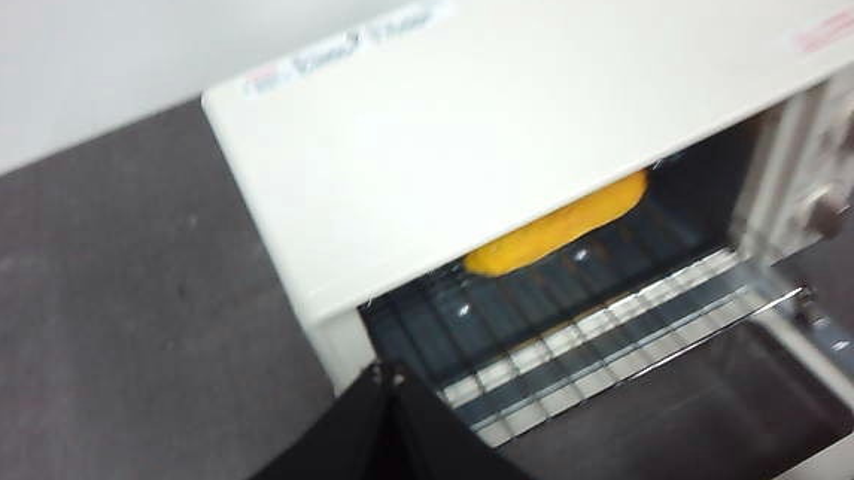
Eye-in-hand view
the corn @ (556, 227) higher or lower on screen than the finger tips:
higher
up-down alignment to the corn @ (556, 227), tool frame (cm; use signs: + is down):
5
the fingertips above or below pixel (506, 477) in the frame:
above
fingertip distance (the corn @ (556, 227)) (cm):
27
